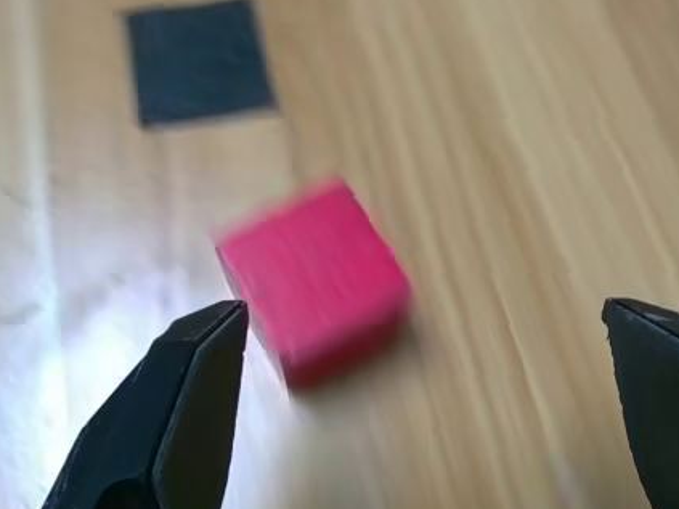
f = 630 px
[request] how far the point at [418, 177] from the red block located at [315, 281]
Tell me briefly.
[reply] My estimate is 75 mm.
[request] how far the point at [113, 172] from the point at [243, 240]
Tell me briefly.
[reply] My estimate is 74 mm.
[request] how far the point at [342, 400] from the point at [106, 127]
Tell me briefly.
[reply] My estimate is 122 mm.
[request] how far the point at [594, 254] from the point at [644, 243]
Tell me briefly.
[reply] My estimate is 19 mm.
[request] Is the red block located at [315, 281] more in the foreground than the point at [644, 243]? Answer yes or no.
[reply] yes
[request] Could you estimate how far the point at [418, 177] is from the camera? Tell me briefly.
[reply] About 218 mm from the camera.
